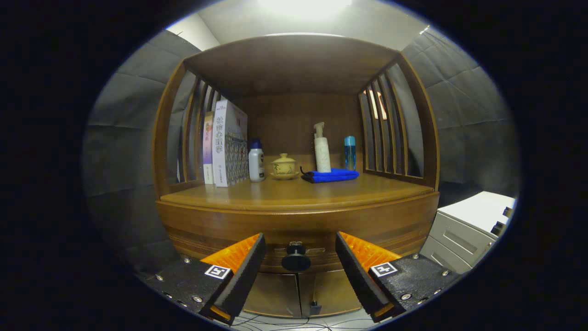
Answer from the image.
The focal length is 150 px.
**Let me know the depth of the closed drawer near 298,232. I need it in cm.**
18.5 cm

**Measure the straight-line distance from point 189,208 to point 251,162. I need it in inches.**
9.1 in

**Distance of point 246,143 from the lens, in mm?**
461 mm

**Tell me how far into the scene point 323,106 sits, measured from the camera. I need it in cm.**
51.7 cm

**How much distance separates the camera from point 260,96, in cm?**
50.4 cm

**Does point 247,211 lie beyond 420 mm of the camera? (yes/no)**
no

